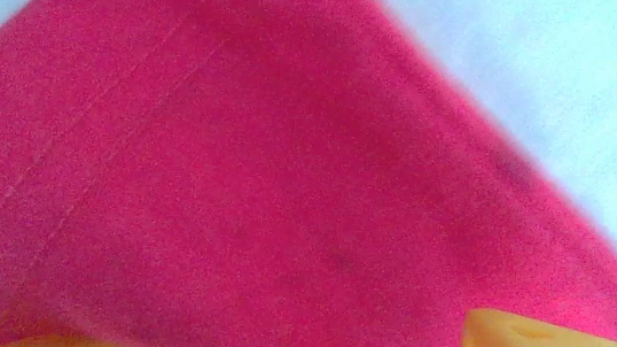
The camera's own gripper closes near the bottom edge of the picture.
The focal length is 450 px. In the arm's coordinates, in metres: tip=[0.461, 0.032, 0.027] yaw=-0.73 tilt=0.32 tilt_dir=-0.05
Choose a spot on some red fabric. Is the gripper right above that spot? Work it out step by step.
Red fabric: pixel (208, 164)
Going straight down, the gripper lands at: (297, 325)
Offset right in the picture ≈ -0.017 m
Offset up in the picture ≈ 0.036 m
Picture right, in the arm's axes = (cos(yaw), sin(yaw)) = (cos(-0.73), sin(-0.73)) = (0.745, -0.667)
Picture up, in the arm's axes = (-sin(yaw), cos(yaw)) = (0.667, 0.745)
Move = offset right * picture right + offset up * picture up = -0.017 * (0.745, -0.667) + 0.036 * (0.667, 0.745) = (0.011, 0.038) m
Goal = tip + move = (0.461, 0.032) + (0.011, 0.038) = (0.472, 0.070) m
Distance to move = sqrt(0.011^2 + 0.038^2) = 0.040 m
Lined up (within 0.02 m)? 0.040 >= 0.02, so no
